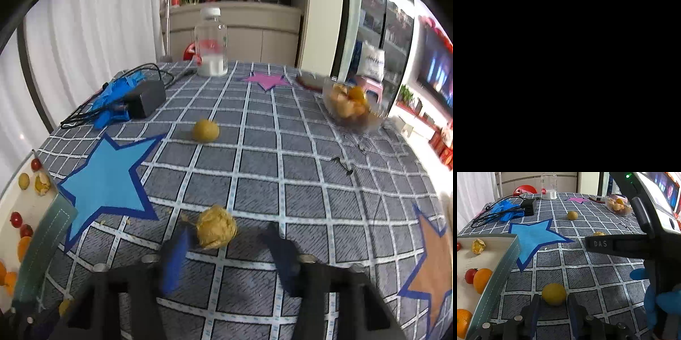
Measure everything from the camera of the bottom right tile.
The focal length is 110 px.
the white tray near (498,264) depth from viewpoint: 12.0 centimeters
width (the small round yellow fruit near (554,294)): 2.7 centimeters
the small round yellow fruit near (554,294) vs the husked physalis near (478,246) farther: The husked physalis
